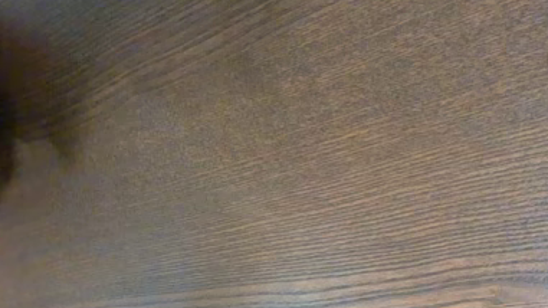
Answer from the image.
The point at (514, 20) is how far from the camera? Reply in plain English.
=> The distance between the lens and the point at (514, 20) is 7.9 in.
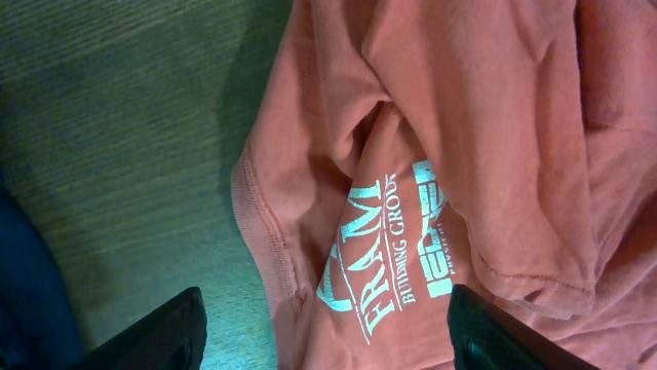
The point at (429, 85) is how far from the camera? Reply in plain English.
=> The distance between the lens and the point at (429, 85) is 5.1 in.
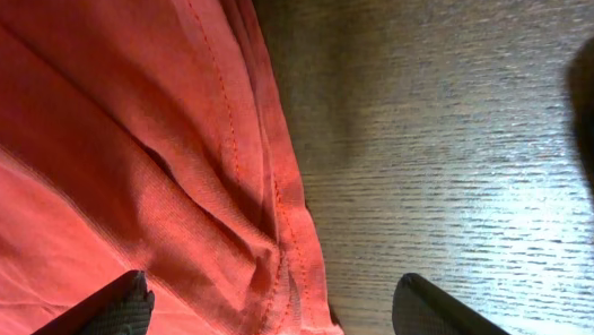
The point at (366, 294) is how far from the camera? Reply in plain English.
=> The distance between the lens and the point at (366, 294) is 5.9 in.
